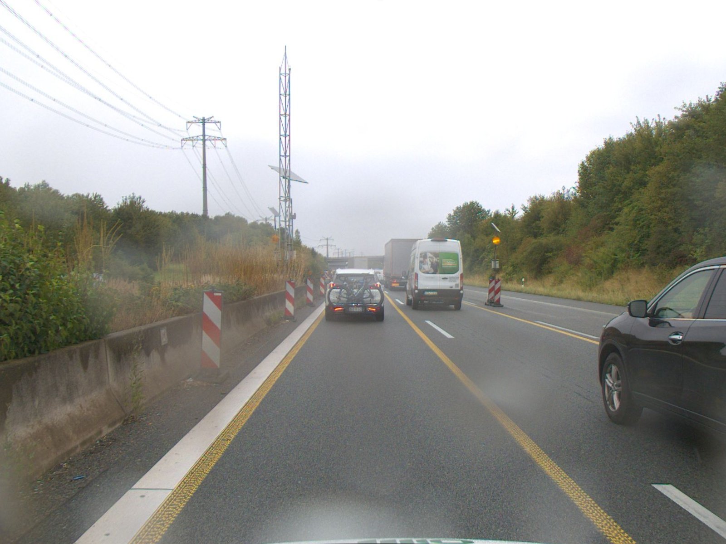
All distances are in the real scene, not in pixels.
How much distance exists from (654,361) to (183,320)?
662 cm

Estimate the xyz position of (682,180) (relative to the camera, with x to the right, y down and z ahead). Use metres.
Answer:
(19.00, -5.17, 43.16)

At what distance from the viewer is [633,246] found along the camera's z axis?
161 feet

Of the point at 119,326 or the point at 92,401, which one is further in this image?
the point at 119,326

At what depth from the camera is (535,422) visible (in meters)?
7.43

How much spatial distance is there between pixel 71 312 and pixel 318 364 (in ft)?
19.7

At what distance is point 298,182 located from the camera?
41.6 m

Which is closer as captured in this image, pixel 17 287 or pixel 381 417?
pixel 17 287

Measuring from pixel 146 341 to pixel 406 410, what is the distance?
10.3ft

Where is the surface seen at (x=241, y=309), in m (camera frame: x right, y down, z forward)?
(-2.61, 0.77, 15.81)

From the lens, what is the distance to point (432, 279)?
2880 cm

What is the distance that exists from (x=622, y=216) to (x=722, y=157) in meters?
13.6

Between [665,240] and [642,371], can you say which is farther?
[665,240]

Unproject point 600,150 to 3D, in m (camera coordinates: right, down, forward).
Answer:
(21.21, -10.31, 64.80)

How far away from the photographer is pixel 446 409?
829cm

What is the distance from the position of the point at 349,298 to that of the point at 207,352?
11.5 m

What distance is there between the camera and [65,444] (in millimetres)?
5904

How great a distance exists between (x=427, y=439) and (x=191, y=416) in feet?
8.40

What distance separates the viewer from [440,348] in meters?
14.5

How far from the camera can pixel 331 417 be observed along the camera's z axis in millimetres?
7705

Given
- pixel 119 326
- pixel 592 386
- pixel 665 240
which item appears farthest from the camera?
pixel 665 240

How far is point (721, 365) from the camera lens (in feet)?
18.0

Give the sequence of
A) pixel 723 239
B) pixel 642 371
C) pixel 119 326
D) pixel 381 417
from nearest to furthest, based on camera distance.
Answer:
pixel 642 371
pixel 381 417
pixel 119 326
pixel 723 239
